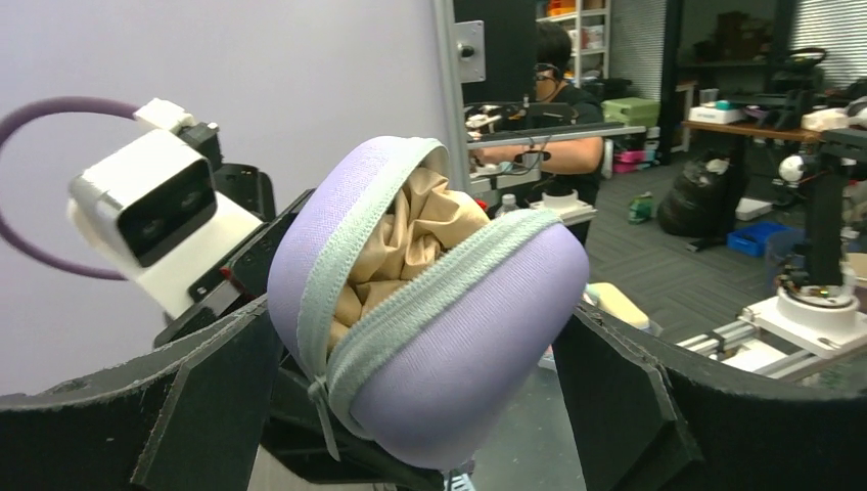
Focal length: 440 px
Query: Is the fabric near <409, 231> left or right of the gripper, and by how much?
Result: Left: 0.1 in.
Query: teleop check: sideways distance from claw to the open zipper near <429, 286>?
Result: Right: 0.1 in.
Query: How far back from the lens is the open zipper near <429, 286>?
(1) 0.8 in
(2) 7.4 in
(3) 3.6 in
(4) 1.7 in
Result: (3)
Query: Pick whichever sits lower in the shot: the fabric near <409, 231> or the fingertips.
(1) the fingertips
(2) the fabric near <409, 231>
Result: (1)
